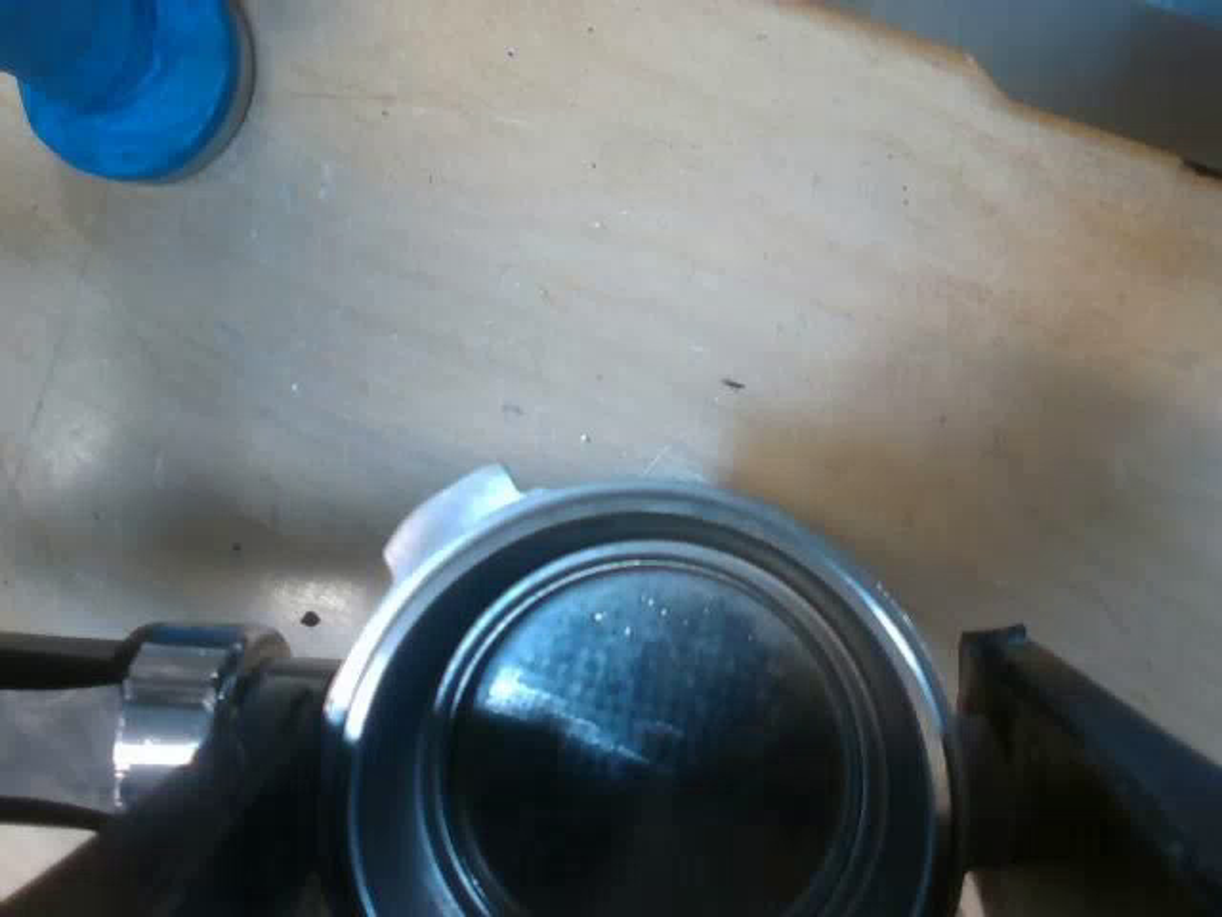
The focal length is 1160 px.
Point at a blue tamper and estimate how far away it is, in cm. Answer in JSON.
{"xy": [125, 79], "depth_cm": 23.4}
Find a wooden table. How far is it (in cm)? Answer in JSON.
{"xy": [669, 249], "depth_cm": 23.9}
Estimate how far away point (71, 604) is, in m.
0.264
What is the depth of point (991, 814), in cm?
10.7
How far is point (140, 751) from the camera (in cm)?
13.0
